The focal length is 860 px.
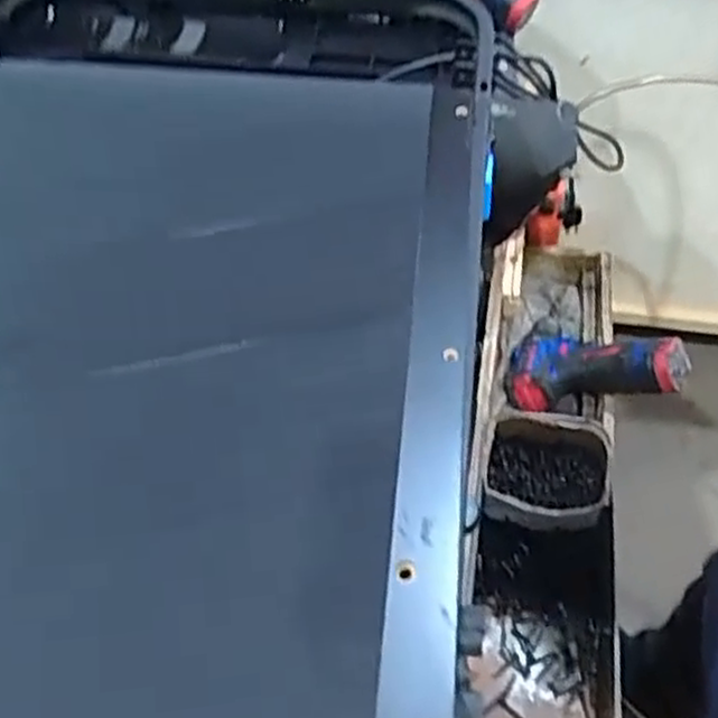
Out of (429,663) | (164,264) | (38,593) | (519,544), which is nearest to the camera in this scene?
(429,663)

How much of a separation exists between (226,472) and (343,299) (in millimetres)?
135

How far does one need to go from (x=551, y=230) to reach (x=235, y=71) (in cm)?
43.5

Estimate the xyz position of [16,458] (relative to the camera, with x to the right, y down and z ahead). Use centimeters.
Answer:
(-19.0, 5.6, 52.2)

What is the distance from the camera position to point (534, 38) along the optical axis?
1.204m

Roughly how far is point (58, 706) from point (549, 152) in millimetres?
592

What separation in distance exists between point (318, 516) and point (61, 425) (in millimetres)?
160

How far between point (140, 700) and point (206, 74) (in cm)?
52.3

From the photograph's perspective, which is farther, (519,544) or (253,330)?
(519,544)

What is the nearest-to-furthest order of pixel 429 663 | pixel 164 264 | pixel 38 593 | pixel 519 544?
pixel 429 663 → pixel 38 593 → pixel 164 264 → pixel 519 544

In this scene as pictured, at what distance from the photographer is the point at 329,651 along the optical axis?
0.547 m

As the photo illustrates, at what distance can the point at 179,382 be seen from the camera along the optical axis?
54.4 cm

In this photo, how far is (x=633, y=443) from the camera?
157.2 cm

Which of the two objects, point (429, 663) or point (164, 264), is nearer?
point (429, 663)

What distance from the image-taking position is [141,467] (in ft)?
1.759

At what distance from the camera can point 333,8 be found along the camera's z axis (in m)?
0.877

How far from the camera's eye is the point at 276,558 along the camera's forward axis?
1.807ft

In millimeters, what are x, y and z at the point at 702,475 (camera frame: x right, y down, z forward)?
(628, 212, 1505)

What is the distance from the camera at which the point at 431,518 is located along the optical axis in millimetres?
482

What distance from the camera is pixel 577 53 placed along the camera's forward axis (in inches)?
48.36

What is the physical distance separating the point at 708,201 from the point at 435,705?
119.4 cm

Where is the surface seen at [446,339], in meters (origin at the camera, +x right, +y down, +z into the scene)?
(0.059, -0.013, 0.562)
